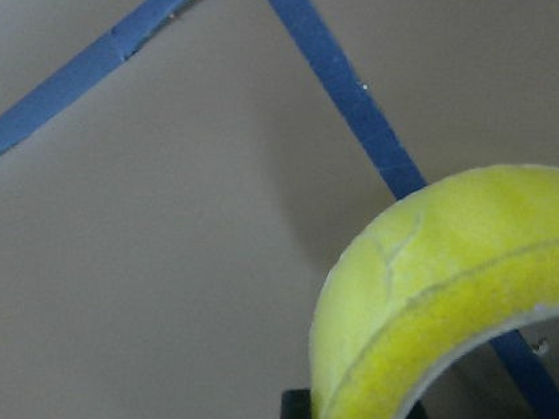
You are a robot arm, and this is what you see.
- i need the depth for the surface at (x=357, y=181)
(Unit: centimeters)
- Roughly 18.0cm
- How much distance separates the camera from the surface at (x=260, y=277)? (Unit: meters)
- Roughly 0.192m
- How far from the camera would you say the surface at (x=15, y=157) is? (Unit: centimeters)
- Roughly 19.4cm
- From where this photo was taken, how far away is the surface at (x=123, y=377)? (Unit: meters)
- Roughly 0.207m
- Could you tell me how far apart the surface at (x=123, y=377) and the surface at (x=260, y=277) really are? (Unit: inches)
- Roughly 2.3in
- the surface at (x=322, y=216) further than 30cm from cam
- Nope
